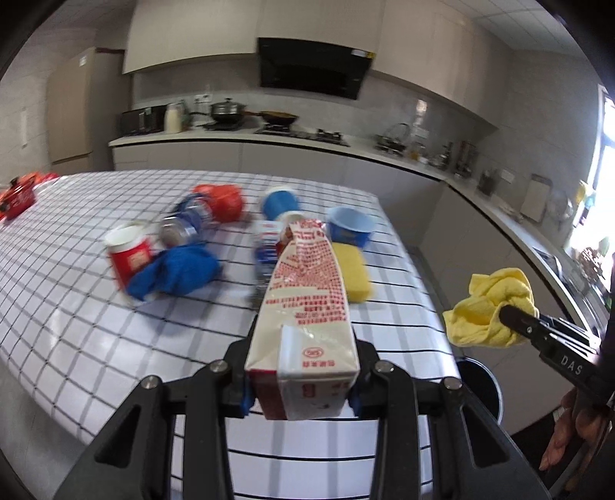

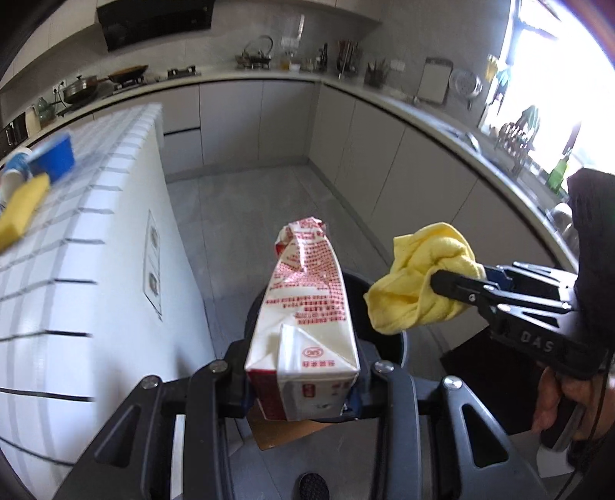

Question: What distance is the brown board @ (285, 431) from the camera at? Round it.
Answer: About 40 cm.

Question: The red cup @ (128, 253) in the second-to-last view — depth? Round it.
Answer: It's about 20 cm away.

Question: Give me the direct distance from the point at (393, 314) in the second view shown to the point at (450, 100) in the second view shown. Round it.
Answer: Around 159 cm.

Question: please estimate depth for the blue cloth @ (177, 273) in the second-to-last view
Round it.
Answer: Roughly 23 cm.

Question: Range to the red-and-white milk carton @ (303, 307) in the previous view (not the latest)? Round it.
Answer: 9 cm from the camera.

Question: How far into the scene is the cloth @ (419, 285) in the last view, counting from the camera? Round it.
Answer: Its depth is about 15 cm.

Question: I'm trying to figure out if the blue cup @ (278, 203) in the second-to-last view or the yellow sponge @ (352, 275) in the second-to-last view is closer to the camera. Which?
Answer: Closer: the yellow sponge

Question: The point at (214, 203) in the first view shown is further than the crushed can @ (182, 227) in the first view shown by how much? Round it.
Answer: 8 cm behind.

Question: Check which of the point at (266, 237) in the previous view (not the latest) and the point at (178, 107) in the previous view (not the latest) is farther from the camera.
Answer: The point at (178, 107) in the previous view (not the latest).

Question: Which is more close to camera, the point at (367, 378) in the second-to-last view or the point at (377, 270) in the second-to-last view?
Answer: The point at (367, 378) in the second-to-last view is nearer.

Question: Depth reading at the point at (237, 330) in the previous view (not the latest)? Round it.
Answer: That's 23 cm.

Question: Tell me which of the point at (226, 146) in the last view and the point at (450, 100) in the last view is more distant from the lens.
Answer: The point at (226, 146) in the last view is further away.

